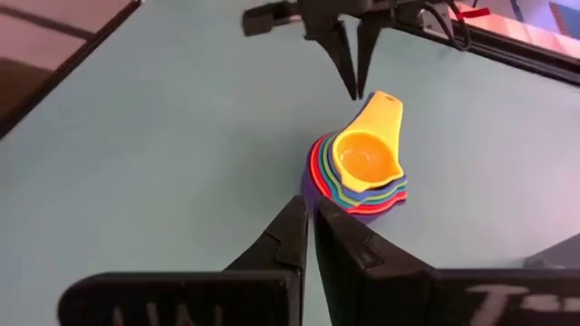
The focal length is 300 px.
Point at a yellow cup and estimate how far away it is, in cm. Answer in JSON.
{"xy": [365, 145], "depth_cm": 24.3}
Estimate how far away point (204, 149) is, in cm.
28.9
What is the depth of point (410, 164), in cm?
32.5
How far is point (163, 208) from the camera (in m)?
0.252
